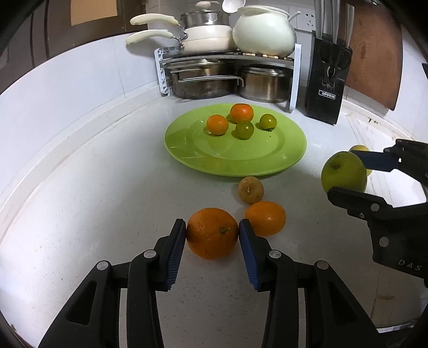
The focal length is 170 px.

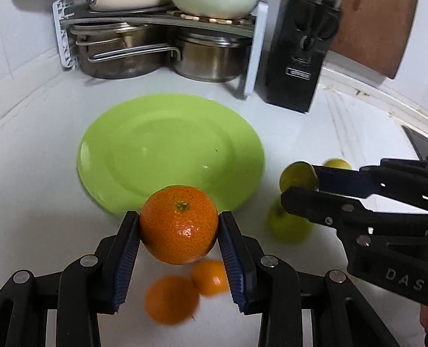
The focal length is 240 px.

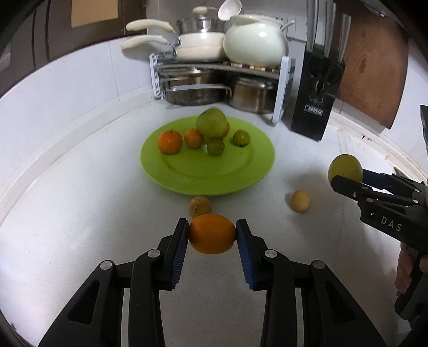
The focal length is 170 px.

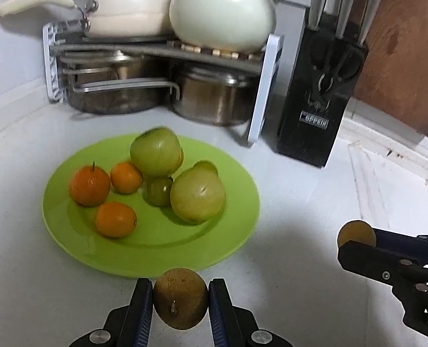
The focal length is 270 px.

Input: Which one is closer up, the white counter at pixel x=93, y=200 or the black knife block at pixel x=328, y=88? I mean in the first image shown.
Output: the white counter
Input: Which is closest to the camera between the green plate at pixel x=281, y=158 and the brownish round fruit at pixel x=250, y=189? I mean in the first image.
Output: the brownish round fruit
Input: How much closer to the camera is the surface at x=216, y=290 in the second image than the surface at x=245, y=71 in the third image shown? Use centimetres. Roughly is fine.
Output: 13cm
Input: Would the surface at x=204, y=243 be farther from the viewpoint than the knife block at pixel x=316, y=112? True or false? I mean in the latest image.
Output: false
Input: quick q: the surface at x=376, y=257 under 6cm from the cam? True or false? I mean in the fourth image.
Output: false
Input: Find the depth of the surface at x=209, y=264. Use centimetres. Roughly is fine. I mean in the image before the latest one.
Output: about 15cm
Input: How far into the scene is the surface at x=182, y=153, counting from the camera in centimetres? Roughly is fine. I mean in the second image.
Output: about 28cm
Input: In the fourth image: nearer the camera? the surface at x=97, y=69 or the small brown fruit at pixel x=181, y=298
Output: the small brown fruit at pixel x=181, y=298
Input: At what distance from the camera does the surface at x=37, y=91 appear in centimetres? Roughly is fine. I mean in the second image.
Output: about 35cm
